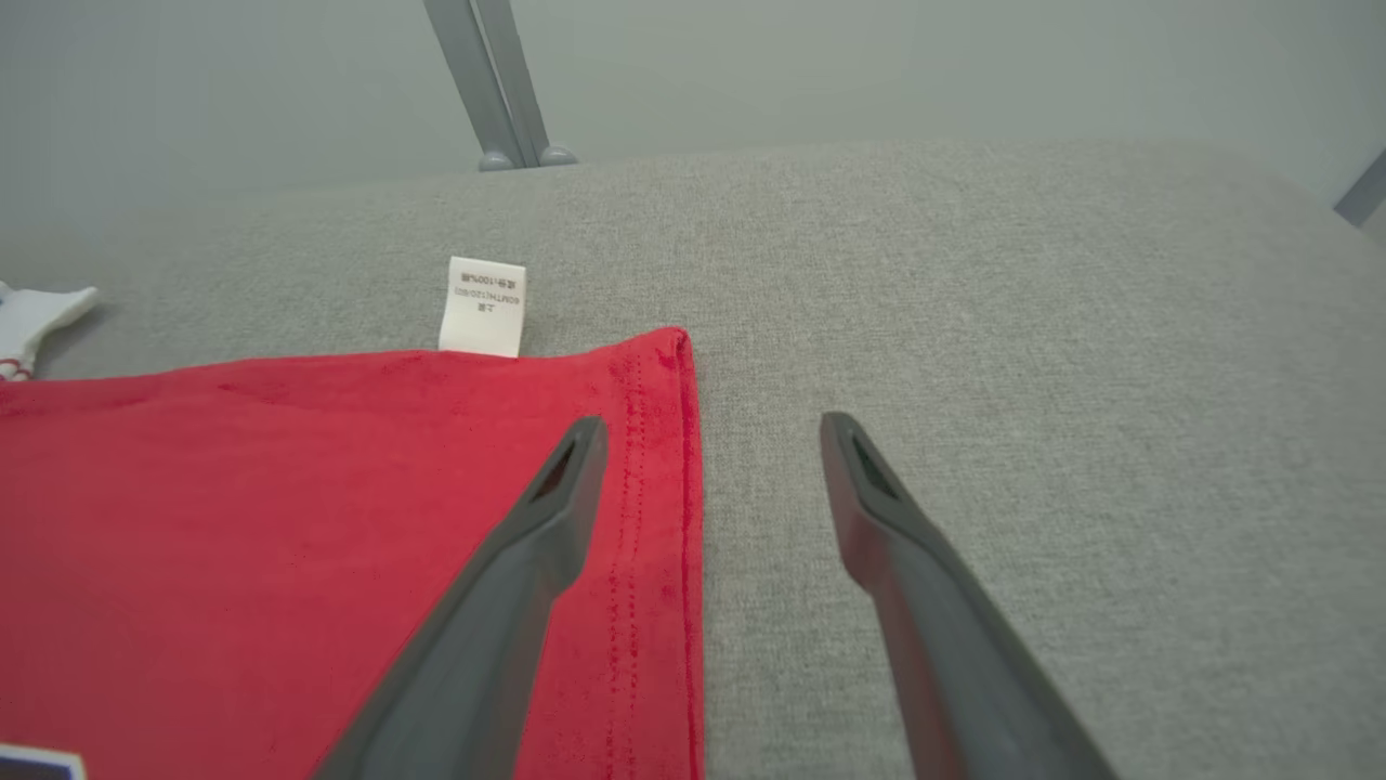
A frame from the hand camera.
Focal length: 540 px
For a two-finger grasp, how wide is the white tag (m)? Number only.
0.026
